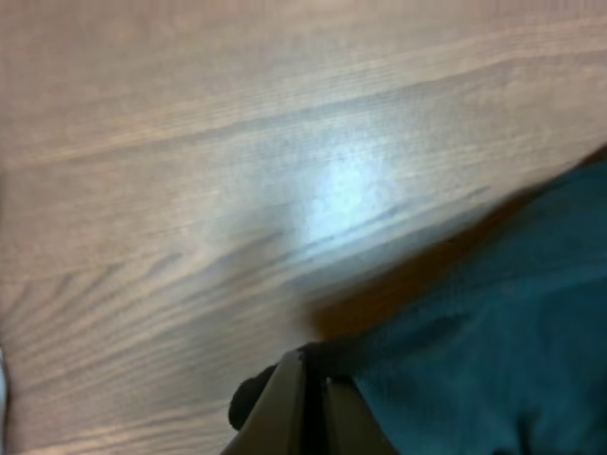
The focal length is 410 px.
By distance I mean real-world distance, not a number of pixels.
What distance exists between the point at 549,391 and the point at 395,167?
0.227 metres

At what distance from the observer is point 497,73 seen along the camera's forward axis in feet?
1.127

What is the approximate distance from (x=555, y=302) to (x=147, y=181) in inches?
13.77

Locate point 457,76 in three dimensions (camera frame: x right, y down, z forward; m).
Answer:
(0.130, -0.128, 0.342)

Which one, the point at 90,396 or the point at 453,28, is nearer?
the point at 90,396

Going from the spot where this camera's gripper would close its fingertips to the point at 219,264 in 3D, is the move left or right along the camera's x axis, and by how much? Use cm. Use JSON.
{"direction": "left", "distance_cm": 6.8}

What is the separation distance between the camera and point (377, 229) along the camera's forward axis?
0.332 meters

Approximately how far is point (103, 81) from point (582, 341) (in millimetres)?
449

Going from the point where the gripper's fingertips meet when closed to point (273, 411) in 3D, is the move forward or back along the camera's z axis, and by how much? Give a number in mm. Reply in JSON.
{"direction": "back", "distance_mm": 29}

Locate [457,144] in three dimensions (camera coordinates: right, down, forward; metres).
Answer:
(0.129, -0.069, 0.339)

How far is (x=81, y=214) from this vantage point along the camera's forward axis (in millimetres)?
324

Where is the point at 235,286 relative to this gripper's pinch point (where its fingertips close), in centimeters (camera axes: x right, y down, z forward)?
(-5.5, 1.2, 23.0)

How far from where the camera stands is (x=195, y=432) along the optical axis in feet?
1.045

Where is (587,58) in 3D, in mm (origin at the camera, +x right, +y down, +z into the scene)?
(248, -147, 348)

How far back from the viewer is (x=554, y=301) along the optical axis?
33.6 centimetres

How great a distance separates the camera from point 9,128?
0.325 metres

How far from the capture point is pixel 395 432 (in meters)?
0.316

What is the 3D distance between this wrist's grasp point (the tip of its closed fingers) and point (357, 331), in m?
0.242

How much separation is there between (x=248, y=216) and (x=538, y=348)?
263 millimetres

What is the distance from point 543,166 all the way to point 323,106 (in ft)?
0.634

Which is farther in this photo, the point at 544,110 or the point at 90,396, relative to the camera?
the point at 544,110

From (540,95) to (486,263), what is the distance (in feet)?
0.502

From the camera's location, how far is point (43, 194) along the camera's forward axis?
12.72 inches

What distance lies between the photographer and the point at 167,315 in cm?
32.2
